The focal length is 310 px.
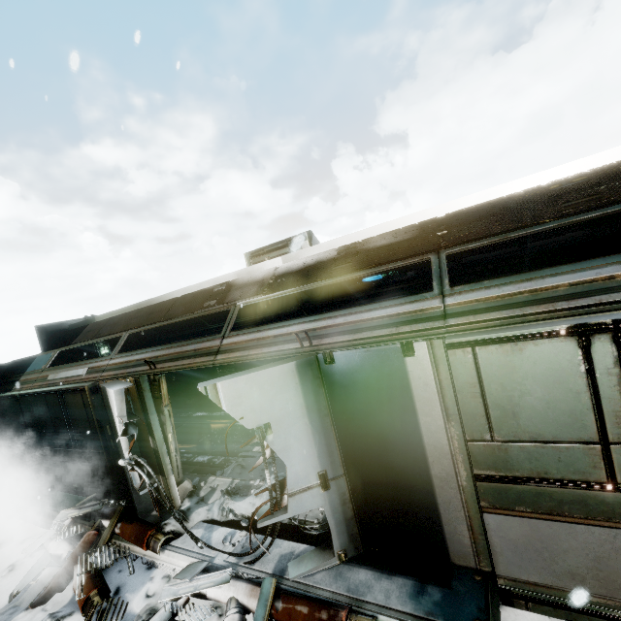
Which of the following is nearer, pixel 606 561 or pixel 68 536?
pixel 606 561

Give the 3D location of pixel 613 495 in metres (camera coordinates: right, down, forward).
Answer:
(2.64, 1.61, 2.71)

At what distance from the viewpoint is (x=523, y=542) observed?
3.11 metres

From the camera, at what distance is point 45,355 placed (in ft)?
31.5

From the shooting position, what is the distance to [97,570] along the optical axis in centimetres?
485

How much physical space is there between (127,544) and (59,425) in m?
3.71

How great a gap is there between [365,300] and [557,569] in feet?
28.5

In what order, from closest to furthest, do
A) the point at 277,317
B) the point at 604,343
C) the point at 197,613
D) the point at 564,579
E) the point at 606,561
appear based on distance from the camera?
the point at 604,343, the point at 606,561, the point at 564,579, the point at 197,613, the point at 277,317

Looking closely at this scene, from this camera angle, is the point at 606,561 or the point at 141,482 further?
the point at 141,482

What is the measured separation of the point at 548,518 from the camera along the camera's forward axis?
2.97 meters

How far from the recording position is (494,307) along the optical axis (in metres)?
3.28

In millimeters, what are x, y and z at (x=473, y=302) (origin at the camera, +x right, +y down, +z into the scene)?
(1799, -91, 3438)

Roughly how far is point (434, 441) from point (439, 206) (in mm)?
4222

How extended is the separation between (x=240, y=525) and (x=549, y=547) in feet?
14.1

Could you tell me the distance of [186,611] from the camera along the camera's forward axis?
3.93 meters

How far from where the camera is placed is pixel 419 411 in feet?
11.6

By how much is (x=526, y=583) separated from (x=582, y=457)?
1532 mm

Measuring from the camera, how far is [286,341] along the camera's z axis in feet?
15.0

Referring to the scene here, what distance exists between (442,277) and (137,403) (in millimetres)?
5908

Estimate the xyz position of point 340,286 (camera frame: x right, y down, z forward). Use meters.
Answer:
(1.03, -0.83, 10.82)

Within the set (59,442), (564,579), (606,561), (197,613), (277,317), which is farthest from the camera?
(277,317)

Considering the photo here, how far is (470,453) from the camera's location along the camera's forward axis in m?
3.21
